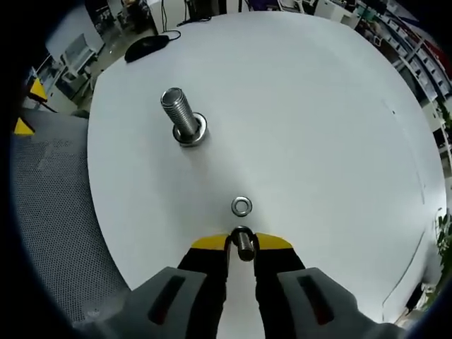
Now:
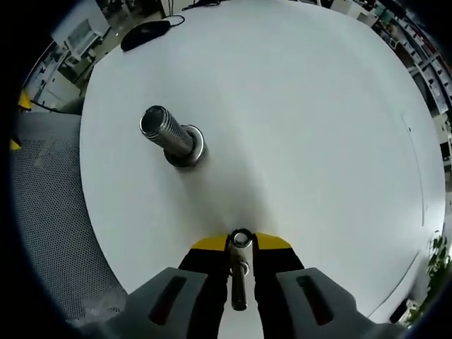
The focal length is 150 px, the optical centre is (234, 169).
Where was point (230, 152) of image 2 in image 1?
[228, 134]
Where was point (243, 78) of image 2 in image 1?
[235, 78]
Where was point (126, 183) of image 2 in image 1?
[134, 171]
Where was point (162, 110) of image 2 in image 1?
[179, 90]
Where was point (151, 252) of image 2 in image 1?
[156, 235]
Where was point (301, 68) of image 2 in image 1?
[284, 68]
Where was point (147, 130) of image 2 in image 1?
[167, 102]
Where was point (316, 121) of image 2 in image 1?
[300, 108]
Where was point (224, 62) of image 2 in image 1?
[219, 67]
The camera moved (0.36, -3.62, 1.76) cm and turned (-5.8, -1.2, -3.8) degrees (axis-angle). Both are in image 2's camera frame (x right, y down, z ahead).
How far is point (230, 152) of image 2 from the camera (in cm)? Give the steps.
Same point in image 1: (228, 134)
Lens distortion: small
With the camera's turn undone = (228, 134) rotated by (5.8, 1.2, 3.8) degrees = (234, 117)
Disparity in y = 117 - 152 = -35 px
Pixels from centre = 117 - 169 = -52 px
Depth = (focal length * move down - pixels from centre * move ahead) / disparity = (150 * (-3.62) - (-52) * 1.76) / (-35) = (-543 - (-91.52)) / (-35) = -451.48 / (-35) = 12.9 cm
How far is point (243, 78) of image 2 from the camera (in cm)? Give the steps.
Same point in image 1: (235, 78)
Lens distortion: too large to triangulate
Estimated depth ≈ 14.3 cm
